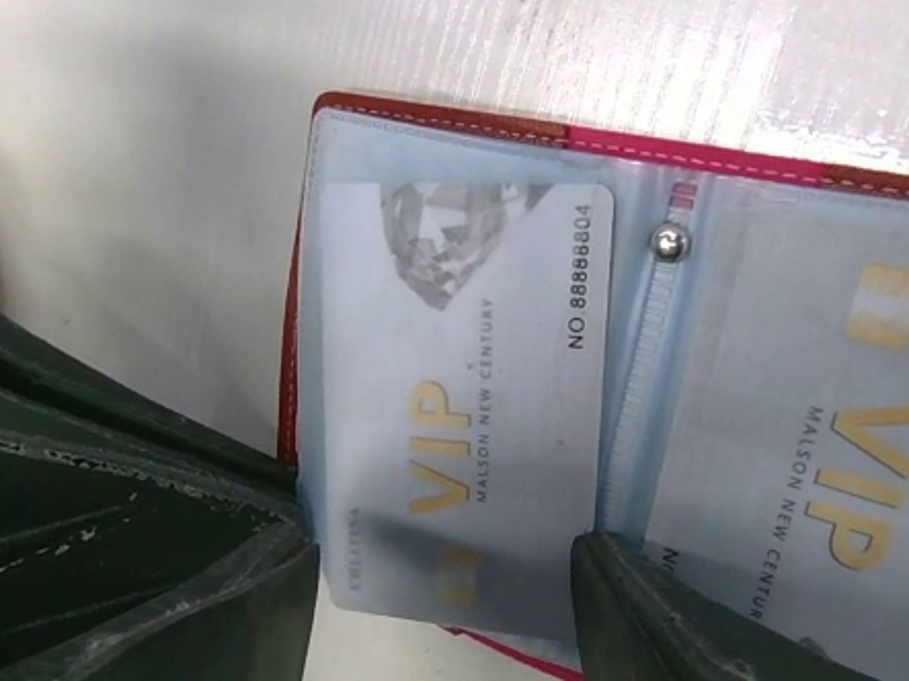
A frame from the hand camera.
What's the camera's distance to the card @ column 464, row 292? 5.8 inches.
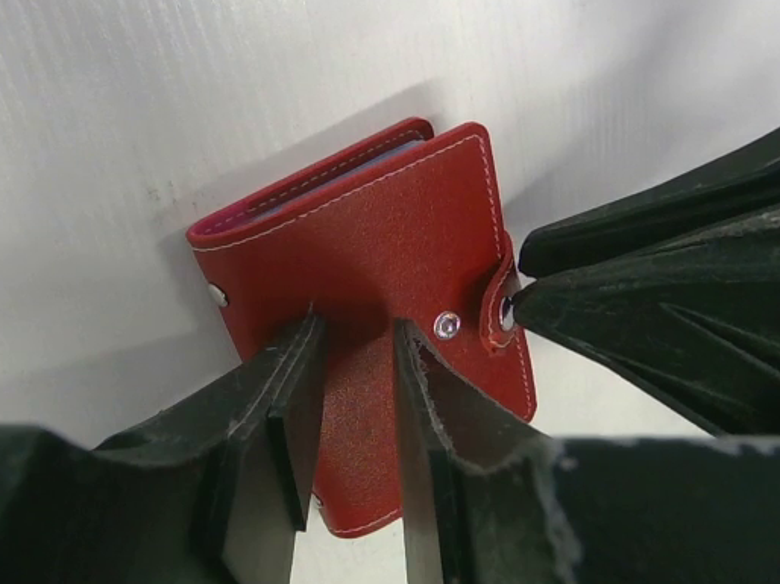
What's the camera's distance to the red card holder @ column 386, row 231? 5.8 inches.
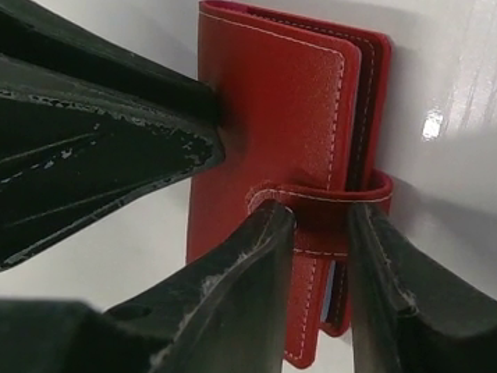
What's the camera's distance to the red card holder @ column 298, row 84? 6.1 inches.
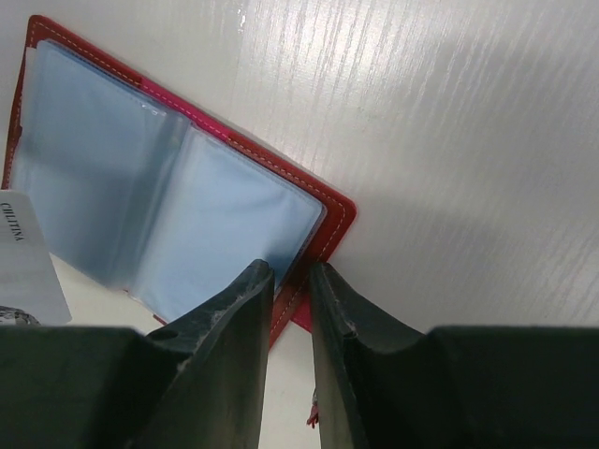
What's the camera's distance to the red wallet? 5.8 inches.
